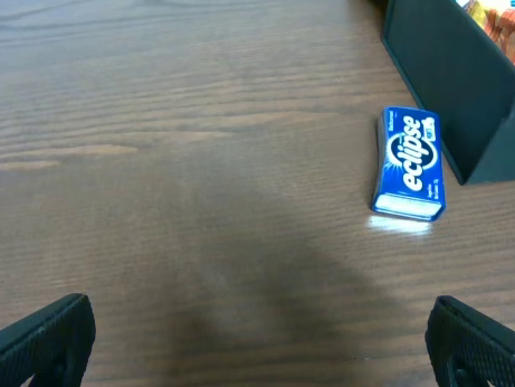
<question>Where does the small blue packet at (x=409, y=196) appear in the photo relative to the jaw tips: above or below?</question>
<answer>Above</answer>
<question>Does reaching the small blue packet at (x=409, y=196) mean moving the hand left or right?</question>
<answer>Right</answer>
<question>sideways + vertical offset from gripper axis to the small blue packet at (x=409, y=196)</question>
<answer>8.8 centimeters to the right / 2.5 centimeters down</answer>
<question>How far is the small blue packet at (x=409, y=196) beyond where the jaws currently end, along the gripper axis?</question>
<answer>Approx. 11.5 centimeters</answer>
